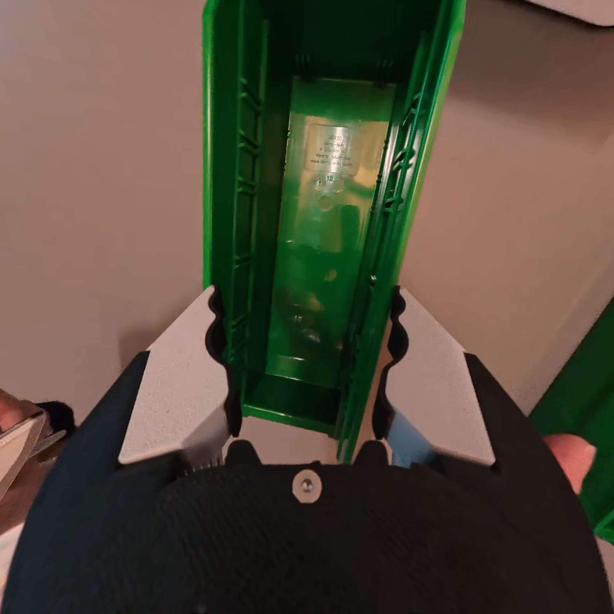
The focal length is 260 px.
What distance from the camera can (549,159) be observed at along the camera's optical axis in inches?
8.08

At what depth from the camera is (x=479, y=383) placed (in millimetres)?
76

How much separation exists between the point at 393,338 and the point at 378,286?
0.05 meters

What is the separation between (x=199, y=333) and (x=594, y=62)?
32.0cm

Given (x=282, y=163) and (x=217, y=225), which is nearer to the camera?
(x=217, y=225)

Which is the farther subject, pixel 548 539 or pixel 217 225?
pixel 217 225

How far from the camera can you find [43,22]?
23.4cm

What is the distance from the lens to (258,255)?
7.95 inches

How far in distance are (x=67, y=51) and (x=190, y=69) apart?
0.399ft

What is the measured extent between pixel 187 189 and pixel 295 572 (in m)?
0.30

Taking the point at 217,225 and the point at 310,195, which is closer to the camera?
the point at 217,225

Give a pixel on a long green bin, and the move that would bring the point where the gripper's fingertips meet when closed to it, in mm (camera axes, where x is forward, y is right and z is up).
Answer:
(329, 186), offset (57, 18, 84)

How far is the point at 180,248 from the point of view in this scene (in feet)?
0.92

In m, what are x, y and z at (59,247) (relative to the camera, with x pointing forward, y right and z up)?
(0.304, -0.292, 0.070)

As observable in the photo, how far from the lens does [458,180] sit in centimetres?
22.0

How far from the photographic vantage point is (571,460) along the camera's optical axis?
0.14 m

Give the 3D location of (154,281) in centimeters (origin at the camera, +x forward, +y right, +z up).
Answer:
(29.8, -17.7, 3.0)

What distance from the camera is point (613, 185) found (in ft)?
0.67
